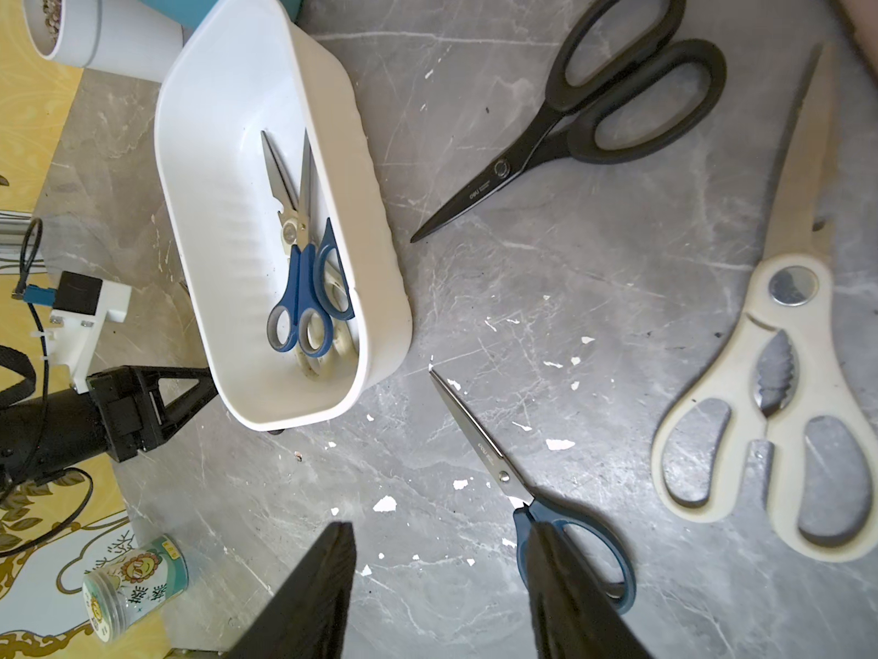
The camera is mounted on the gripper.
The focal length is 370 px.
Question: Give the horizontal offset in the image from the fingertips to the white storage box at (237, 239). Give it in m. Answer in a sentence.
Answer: Seen from the wrist camera, the white storage box is offset from the fingertips by 0.17 metres left.

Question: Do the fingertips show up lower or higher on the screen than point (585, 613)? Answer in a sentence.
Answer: In the shot, the fingertips appear higher than point (585, 613).

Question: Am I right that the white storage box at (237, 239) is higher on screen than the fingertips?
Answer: Yes.

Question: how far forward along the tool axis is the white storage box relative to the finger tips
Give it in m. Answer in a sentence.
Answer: Moving straight along its axis, the tool tip reaches the level of the white storage box after 0.25 metres.

